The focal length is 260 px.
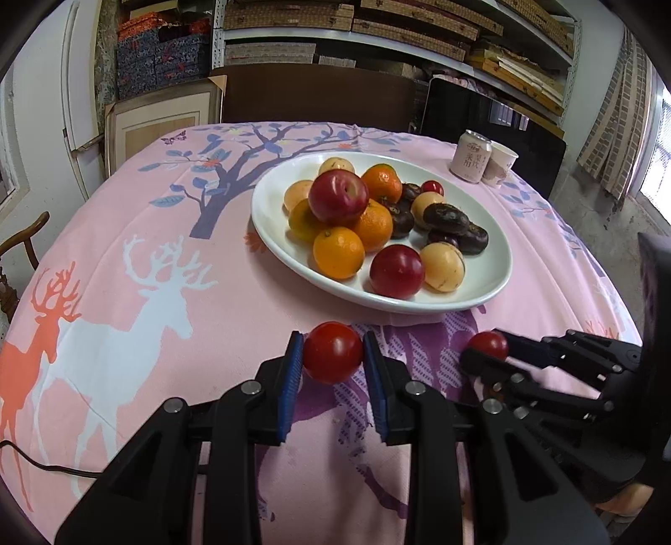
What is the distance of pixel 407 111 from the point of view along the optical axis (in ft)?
3.112

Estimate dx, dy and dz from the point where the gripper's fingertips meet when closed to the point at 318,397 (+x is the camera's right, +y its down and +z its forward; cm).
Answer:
(-0.8, 3.6, 0.9)

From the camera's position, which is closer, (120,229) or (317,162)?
(120,229)

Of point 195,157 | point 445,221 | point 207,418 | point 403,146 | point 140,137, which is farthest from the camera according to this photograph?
point 140,137

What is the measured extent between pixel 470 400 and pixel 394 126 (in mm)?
1157

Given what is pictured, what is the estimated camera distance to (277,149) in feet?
1.231

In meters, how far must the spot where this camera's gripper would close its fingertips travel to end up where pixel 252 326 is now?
0.064

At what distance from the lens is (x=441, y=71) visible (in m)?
0.864

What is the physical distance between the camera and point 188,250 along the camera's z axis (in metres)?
0.203

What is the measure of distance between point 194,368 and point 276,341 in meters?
0.057

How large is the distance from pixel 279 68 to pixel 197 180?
0.886 m

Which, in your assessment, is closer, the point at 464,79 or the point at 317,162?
the point at 317,162

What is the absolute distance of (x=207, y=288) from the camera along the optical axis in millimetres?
180

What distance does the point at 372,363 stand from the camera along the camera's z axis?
97 mm

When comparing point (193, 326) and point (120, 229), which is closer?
point (193, 326)

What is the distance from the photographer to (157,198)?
0.250m

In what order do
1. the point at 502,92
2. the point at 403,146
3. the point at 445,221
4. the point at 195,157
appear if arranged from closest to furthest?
1. the point at 445,221
2. the point at 195,157
3. the point at 403,146
4. the point at 502,92

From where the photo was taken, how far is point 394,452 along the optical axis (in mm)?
119

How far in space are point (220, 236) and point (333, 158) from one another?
154mm

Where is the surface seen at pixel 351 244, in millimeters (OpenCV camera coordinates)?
(13, -22, 172)

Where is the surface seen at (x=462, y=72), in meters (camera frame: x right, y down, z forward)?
(0.632, -0.989, 0.831)

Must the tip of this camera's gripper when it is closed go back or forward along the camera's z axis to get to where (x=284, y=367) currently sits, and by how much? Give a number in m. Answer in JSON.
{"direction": "back", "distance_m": 0.038}

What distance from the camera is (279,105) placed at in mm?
886

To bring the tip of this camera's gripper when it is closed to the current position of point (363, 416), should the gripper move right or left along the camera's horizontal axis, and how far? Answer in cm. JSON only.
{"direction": "right", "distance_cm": 1.9}

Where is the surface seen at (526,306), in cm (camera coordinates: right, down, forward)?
(20.0, 3.1, 20.9)

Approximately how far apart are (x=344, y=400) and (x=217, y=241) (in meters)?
0.170

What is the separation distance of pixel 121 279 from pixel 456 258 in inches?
10.66
